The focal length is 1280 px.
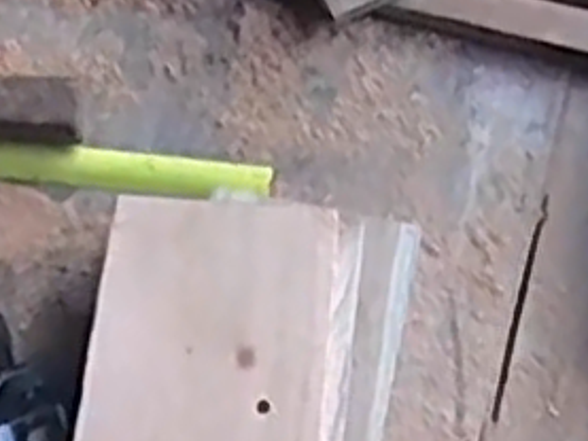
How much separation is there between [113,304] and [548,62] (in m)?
0.266

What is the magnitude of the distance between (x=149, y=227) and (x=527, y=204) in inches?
7.50

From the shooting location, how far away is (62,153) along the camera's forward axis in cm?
65.1

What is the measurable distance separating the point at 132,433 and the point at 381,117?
218 mm

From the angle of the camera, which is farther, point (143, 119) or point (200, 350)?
point (143, 119)

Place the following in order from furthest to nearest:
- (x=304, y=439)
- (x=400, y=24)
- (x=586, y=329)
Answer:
1. (x=400, y=24)
2. (x=586, y=329)
3. (x=304, y=439)

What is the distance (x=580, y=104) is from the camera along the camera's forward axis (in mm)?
658

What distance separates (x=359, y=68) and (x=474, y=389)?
7.16 inches

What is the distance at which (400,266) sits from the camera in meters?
0.607

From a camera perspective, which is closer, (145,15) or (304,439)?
(304,439)

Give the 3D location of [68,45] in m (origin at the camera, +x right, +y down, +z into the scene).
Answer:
(-0.121, -0.094, 0.679)

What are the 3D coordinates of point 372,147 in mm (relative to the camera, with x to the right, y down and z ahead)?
(40, -37, 651)

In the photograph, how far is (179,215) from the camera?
1.913ft

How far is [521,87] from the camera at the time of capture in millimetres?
666

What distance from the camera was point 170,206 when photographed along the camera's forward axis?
0.585 meters

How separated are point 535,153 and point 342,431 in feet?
0.600

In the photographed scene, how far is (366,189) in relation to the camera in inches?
25.29

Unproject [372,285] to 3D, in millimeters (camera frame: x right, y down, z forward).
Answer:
(37, 30, 598)

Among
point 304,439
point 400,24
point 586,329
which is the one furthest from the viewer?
point 400,24

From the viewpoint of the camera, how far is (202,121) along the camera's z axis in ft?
2.162

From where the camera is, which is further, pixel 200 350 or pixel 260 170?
pixel 260 170

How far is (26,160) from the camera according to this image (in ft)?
2.136

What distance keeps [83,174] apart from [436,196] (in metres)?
0.179
